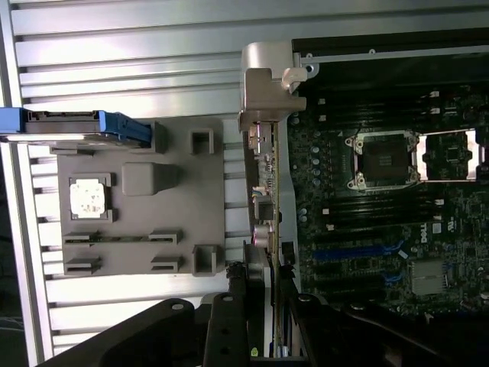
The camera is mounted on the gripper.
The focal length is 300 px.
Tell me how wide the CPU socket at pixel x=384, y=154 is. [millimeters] 82 mm
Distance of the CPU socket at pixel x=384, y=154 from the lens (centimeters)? 38.6 cm
